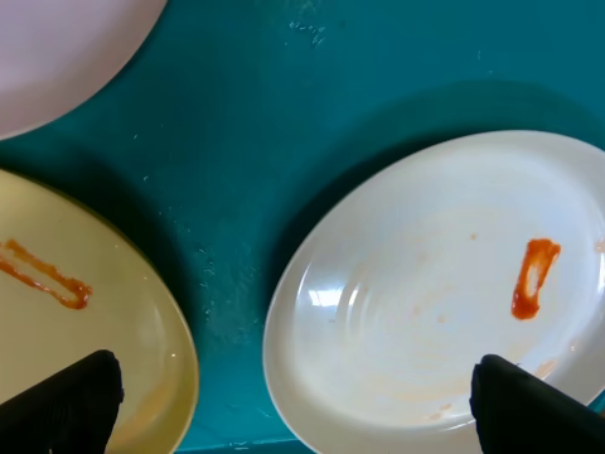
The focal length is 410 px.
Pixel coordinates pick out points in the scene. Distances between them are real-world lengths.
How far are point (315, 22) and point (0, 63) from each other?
10.8cm

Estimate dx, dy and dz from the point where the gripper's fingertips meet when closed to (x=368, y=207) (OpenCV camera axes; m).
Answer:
(0.029, -0.042, 0.074)

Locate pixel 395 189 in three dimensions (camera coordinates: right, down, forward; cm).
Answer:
(3.8, -1.5, 16.8)

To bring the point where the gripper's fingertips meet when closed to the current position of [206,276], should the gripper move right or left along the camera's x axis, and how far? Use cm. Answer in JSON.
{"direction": "left", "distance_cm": 4.0}

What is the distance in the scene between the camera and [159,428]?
19.7cm

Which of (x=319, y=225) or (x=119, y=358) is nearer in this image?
(x=319, y=225)

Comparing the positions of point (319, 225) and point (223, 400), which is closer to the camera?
point (319, 225)

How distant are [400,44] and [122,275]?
0.469ft

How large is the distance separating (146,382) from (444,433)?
16.8 centimetres

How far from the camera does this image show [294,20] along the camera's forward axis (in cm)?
14.6

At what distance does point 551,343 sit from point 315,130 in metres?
0.17

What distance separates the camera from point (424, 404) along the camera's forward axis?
22.5 cm

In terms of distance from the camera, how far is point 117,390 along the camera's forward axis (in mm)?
95

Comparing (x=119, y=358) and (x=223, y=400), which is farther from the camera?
(x=223, y=400)

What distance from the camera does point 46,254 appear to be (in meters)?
0.16

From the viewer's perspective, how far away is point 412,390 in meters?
0.22

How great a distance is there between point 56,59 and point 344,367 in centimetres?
17.8

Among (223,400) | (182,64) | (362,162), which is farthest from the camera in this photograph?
(223,400)

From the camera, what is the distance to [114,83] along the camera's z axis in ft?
0.48

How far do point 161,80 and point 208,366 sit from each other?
0.431ft

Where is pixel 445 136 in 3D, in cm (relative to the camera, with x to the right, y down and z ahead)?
(5.9, -3.7, 17.0)

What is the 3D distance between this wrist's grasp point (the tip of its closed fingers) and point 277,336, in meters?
0.09

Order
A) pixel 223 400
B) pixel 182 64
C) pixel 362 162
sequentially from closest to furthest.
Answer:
pixel 182 64 → pixel 362 162 → pixel 223 400

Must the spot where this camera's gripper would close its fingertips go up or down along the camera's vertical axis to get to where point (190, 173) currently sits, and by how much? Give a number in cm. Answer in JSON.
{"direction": "up", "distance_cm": 5.5}

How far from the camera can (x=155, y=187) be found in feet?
0.53

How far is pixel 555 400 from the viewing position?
70mm

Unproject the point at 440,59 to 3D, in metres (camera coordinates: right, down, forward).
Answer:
(0.053, -0.064, 0.158)
